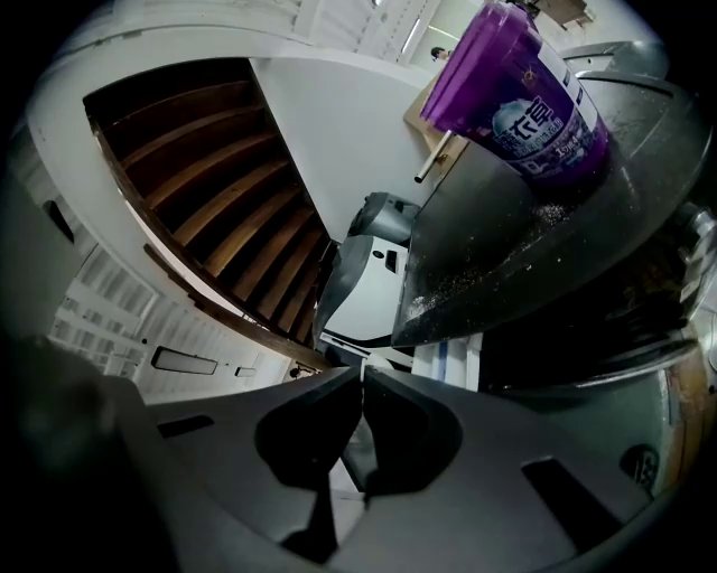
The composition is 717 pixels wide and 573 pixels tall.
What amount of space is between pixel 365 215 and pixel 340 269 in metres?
0.654

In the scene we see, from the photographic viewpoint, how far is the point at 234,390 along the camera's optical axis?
3.116 m

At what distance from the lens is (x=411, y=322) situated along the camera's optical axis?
0.337 m

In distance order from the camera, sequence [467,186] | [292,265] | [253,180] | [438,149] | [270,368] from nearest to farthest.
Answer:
[467,186] → [438,149] → [253,180] → [292,265] → [270,368]

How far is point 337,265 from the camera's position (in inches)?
25.88

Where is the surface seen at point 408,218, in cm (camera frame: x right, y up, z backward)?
(32.0, 45.9, -113.1)

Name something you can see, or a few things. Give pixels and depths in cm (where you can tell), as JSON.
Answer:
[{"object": "drawer", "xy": [455, 364], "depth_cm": 25.4}, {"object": "tub", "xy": [525, 95]}]

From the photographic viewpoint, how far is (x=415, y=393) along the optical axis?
64mm

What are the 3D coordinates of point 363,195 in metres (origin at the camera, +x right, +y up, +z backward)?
(0.005, 0.849, -1.515)

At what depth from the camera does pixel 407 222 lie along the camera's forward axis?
1.120 m

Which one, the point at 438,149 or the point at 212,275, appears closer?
the point at 438,149

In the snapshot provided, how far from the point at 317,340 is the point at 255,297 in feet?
2.569

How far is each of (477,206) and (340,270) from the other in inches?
19.23

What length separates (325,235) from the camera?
1.958 meters

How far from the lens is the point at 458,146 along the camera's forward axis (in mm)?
505

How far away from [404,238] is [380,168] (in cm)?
70.8

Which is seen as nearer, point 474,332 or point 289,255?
point 474,332

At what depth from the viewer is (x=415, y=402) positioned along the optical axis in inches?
2.40
